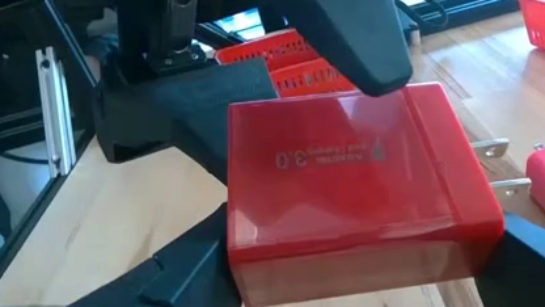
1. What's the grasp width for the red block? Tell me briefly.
Looks like 5.5 cm.
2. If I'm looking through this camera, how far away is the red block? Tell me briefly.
Roughly 9.0 cm.
